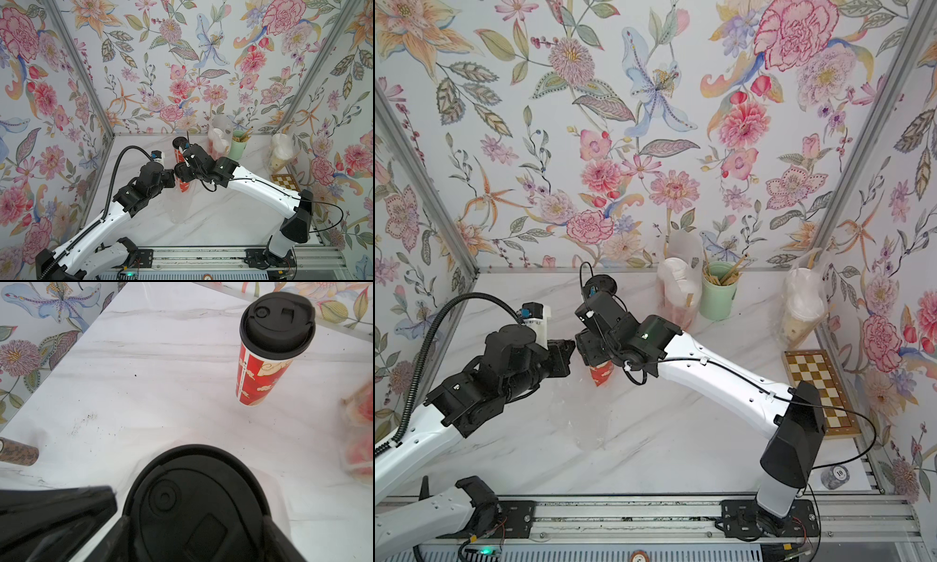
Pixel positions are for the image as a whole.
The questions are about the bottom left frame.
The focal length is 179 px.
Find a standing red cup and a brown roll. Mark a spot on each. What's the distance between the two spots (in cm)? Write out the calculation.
Standing red cup: pixel (259, 381), depth ≈ 27.2 cm
Brown roll: pixel (13, 452), depth ≈ 34.2 cm
Offset across the image ≈ 45.8 cm
Depth offset = 34.2 − 27.2 = 7.0 cm
Distance = √(offset across the image² + depth offset²) = √(45.8² + 7.0²) = 46.3 cm
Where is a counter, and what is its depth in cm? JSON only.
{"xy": [137, 384], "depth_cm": 41.7}
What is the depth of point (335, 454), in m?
0.33
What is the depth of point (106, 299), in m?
0.57
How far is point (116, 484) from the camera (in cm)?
35.1
